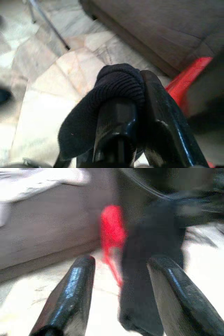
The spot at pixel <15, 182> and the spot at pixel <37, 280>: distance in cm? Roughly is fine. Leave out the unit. 56
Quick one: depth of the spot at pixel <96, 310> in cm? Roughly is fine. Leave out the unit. 76
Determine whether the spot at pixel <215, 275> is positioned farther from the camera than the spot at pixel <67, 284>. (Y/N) Y
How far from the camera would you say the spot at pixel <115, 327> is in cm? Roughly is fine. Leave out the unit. 71
